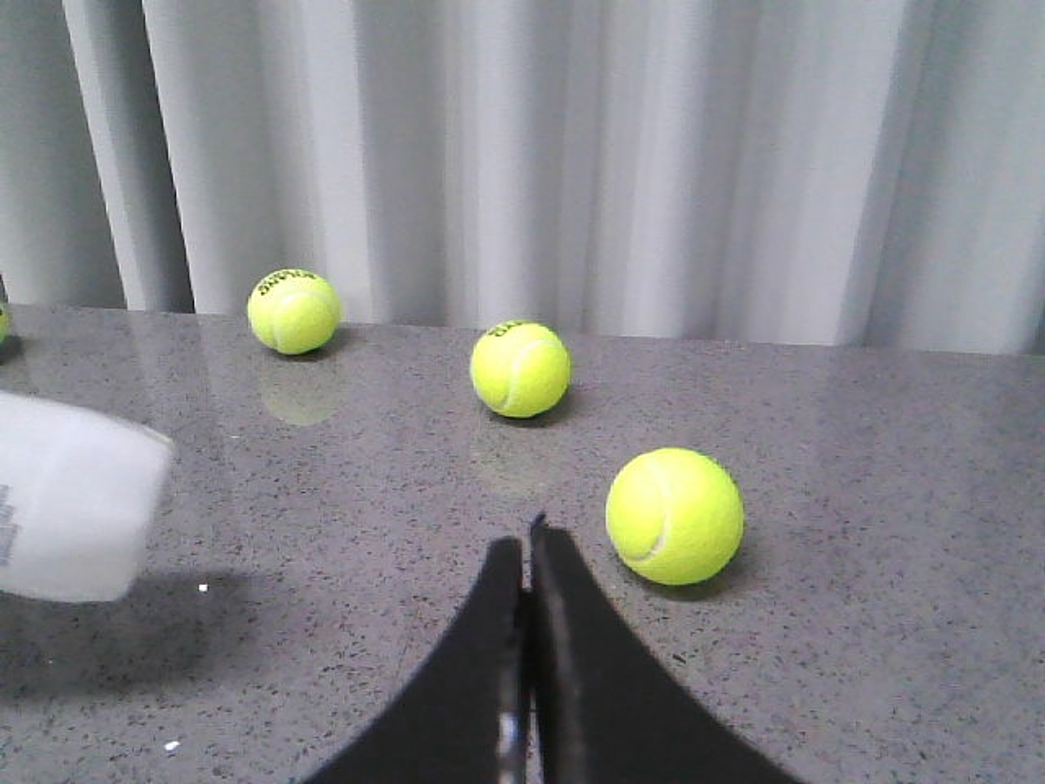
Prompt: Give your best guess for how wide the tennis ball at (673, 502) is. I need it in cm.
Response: approximately 6.5 centimeters

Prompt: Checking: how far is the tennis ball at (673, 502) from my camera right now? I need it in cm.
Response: approximately 37.4 centimeters

